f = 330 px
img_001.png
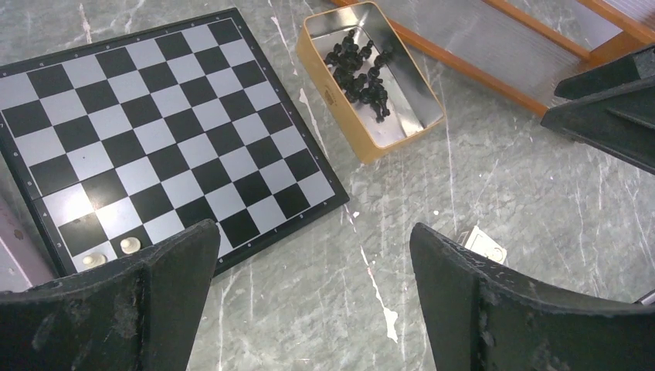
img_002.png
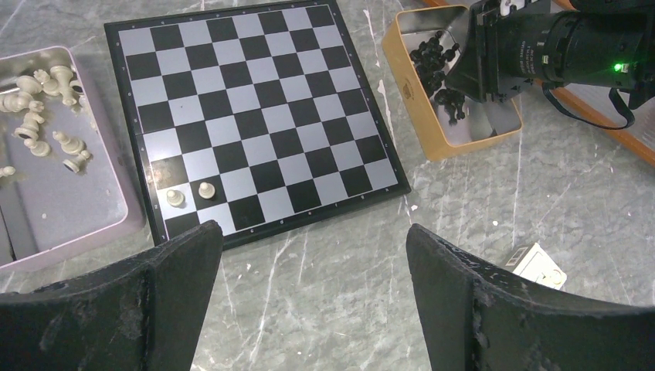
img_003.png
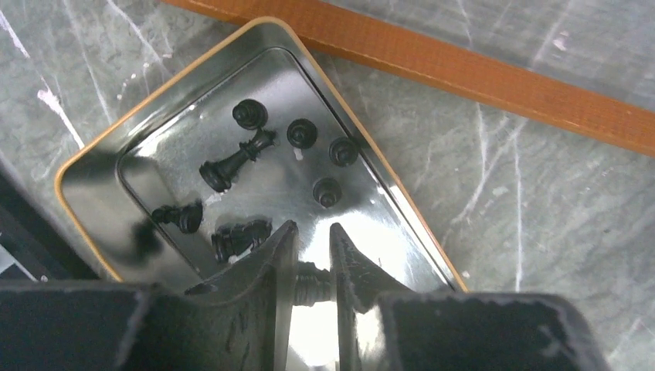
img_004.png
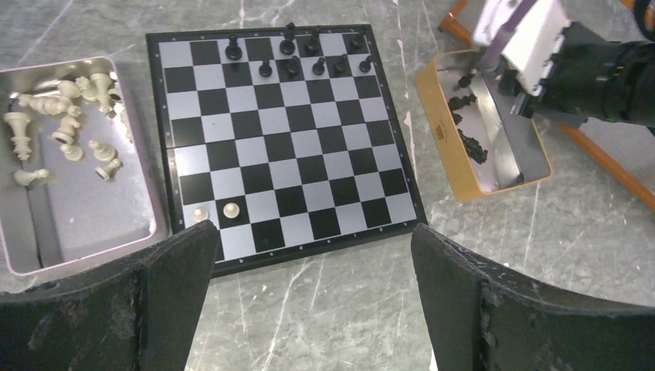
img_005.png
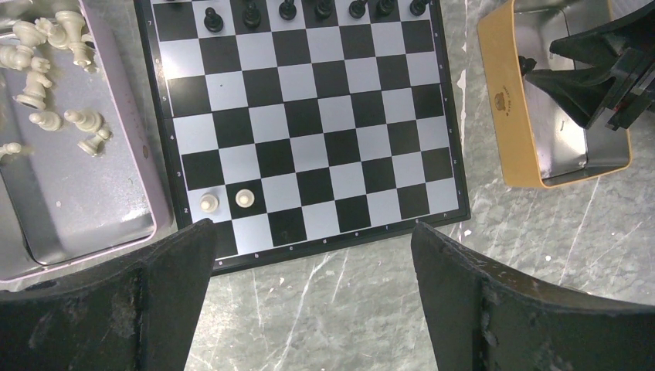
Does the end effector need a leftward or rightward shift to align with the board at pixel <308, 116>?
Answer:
Left.
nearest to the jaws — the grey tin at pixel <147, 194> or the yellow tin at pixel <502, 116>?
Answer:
The grey tin.
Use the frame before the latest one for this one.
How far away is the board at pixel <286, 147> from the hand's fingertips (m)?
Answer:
0.245 meters.
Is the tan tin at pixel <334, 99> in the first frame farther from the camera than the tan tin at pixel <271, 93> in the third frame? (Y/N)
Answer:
Y.
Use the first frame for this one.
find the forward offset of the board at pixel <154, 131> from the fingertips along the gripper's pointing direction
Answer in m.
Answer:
0.184 meters.
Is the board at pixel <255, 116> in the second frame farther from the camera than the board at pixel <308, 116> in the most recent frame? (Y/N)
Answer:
Y.
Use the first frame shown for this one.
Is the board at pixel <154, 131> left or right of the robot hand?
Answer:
Left.
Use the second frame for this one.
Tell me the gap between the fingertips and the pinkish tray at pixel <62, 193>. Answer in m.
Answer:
0.317 meters.
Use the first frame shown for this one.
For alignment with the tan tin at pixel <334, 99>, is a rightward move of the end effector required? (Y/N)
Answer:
Y.
